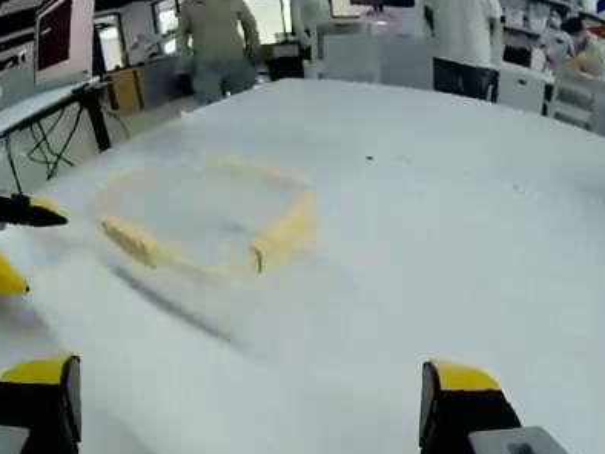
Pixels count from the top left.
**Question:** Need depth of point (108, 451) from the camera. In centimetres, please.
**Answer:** About 12.8 centimetres

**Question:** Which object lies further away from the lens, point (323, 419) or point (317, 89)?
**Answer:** Point (317, 89)

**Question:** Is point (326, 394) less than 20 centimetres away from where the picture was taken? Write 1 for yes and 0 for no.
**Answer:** 1

